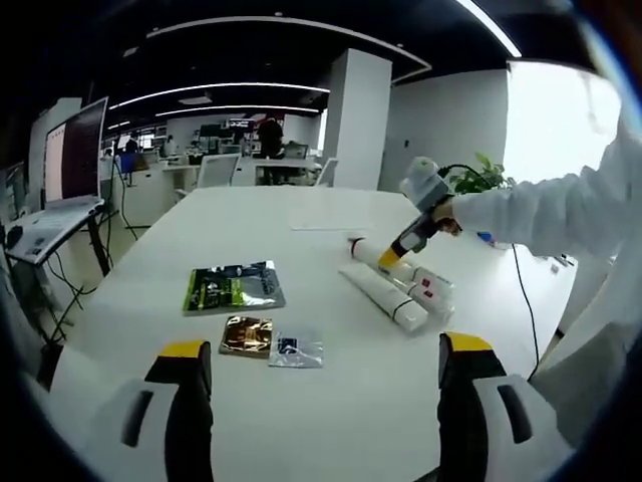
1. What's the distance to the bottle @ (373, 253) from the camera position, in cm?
42.1 centimeters
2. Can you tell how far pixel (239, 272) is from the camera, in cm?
35.9 centimeters
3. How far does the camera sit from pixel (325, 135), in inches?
125.6 inches
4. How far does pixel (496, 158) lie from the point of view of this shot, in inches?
70.0 inches
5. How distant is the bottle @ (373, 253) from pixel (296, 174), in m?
3.252 meters
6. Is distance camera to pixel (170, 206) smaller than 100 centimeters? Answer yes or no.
no
